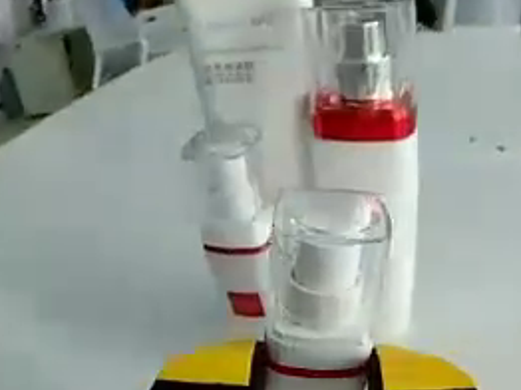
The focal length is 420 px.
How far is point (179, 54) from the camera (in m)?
0.944
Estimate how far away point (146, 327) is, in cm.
22.1
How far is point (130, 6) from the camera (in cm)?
237.4
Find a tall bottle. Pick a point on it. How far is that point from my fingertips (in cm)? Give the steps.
Where the fingertips would meet: pixel (352, 324), depth ≈ 12.8 cm
Tall bottle: pixel (362, 150), depth ≈ 14.3 cm
Forward = object depth − fingertip depth = 14.3 − 12.8 = 1.5 cm
Right of the fingertips ≈ 0.4 cm
Down from the fingertips ≈ -5.6 cm
Total distance = √(forward² + right² + down²) = √(1.5² + 0.4² + (-5.6)²) = 5.8 cm
